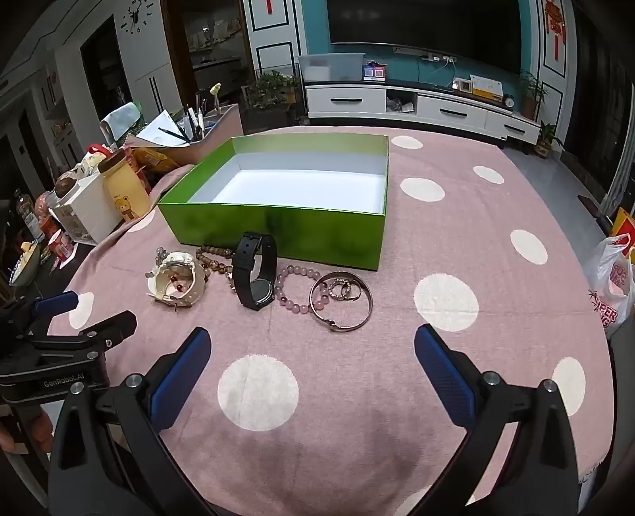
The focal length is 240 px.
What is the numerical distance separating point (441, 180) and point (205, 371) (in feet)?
1.427

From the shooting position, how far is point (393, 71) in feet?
4.968

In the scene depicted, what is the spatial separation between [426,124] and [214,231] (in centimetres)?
192.1

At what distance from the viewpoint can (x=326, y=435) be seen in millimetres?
152

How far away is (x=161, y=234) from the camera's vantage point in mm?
338

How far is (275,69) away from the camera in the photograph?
165.1 cm

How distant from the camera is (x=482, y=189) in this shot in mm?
343

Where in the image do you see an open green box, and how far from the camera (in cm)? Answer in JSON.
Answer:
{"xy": [278, 232], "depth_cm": 24.6}

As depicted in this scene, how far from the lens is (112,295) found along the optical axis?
0.263 m

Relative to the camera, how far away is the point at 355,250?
237 mm

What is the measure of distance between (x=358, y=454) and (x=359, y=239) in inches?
7.38

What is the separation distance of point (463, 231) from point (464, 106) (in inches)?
70.70

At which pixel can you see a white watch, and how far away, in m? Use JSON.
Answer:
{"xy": [177, 278], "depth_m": 0.272}

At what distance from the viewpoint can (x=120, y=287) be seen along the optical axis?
0.271 metres

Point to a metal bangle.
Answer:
[343,302]

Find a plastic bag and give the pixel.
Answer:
(611, 278)

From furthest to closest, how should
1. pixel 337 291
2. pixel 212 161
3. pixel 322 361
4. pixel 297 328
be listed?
pixel 212 161 → pixel 337 291 → pixel 297 328 → pixel 322 361

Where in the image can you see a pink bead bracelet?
[296,288]

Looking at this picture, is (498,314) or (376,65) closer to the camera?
(498,314)

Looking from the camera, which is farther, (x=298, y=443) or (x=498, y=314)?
(x=498, y=314)

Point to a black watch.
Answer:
[254,274]

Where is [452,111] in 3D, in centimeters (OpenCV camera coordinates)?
(105.4, -111.5, 139.0)

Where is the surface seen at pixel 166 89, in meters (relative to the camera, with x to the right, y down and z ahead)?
(-1.629, -1.848, 1.835)
